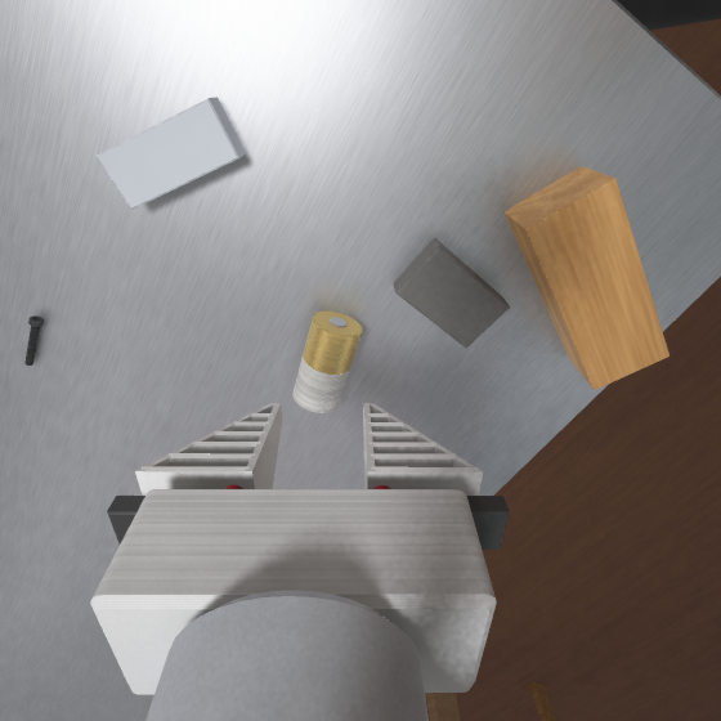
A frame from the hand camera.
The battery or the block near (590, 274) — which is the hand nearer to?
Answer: the battery
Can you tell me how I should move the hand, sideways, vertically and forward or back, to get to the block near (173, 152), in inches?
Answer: 3.2 in left, then 2.6 in up, then 5.2 in forward
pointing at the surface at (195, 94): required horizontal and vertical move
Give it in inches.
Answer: 2.8 in left, then 3.7 in up
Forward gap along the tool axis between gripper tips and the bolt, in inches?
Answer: 5.8 in
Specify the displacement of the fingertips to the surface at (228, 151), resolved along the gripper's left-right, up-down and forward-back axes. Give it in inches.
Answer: 2.1 in left, then 2.7 in up, then 5.2 in forward
